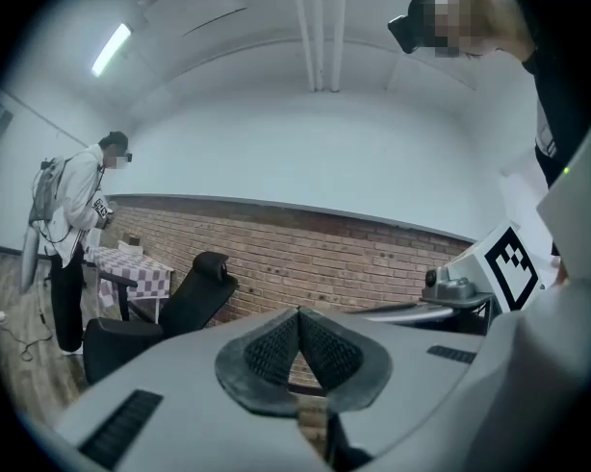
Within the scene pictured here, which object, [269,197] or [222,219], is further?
[222,219]

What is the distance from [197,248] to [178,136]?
4.679ft

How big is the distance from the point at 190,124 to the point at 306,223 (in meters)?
1.872

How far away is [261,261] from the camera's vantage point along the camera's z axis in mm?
1033

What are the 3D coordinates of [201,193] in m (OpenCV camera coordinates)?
(-0.770, -0.349, 1.053)

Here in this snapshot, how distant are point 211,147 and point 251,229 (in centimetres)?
90.5

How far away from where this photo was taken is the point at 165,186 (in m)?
1.144

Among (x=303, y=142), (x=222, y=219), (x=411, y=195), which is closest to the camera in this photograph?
(x=411, y=195)

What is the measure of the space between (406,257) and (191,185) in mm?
1851

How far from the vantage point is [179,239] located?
3.791 ft

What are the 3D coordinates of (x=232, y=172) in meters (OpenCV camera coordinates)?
(-0.497, -0.502, 1.045)

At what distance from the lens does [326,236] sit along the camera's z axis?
101.4 centimetres

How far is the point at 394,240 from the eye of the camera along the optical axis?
950 mm

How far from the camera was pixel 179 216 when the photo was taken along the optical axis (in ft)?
3.944

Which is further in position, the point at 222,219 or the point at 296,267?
the point at 222,219

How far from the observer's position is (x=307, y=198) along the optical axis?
3.069ft

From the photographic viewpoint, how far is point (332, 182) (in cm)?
93.5

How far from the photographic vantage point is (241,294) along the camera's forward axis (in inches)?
39.55

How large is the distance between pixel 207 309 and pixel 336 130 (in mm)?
1529

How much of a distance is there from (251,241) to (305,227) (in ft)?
1.365

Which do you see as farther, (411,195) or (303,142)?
(303,142)

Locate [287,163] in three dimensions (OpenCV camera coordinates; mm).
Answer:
(-60, -527, 998)

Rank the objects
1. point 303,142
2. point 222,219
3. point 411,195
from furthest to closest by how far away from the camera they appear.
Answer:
point 222,219 → point 303,142 → point 411,195
